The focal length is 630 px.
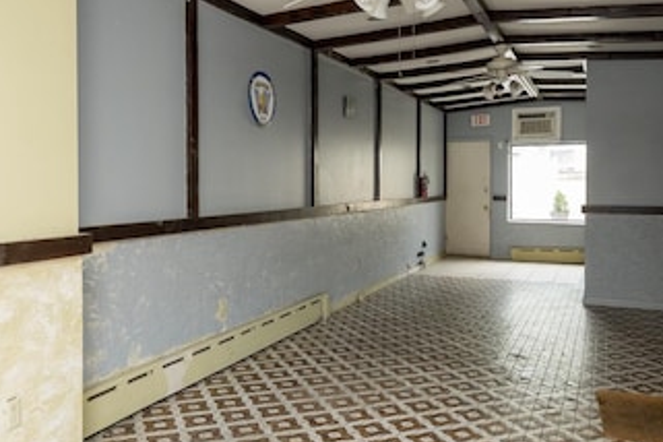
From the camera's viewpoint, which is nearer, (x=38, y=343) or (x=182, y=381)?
(x=38, y=343)

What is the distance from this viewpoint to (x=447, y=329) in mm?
6279

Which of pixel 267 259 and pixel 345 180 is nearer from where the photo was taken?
pixel 267 259

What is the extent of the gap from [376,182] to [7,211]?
20.3 ft

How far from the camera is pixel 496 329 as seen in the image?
6.28 meters

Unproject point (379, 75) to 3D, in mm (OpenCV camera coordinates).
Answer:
(627, -1960, 8330)

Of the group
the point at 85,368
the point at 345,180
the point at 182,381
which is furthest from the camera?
the point at 345,180

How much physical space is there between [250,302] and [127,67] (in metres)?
2.31

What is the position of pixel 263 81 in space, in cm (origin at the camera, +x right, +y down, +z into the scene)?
(-61, -125, 554)

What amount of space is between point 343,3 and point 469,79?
443 cm

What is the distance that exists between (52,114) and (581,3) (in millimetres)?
4411

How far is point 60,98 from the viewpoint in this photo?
2.92m

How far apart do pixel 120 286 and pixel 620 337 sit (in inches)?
178

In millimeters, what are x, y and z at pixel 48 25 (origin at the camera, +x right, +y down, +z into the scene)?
(-1314, -908, 2828)

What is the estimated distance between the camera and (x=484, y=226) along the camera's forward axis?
11.6 metres

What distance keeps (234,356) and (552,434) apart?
2460mm

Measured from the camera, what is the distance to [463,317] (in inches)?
269

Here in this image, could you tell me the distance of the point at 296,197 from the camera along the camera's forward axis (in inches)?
248

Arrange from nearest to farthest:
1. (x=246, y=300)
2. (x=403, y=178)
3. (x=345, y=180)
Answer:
1. (x=246, y=300)
2. (x=345, y=180)
3. (x=403, y=178)

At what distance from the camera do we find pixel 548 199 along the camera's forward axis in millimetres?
11403

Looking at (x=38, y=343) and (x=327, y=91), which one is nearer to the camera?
(x=38, y=343)

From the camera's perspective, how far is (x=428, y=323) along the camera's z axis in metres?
6.56

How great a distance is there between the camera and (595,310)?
23.5ft
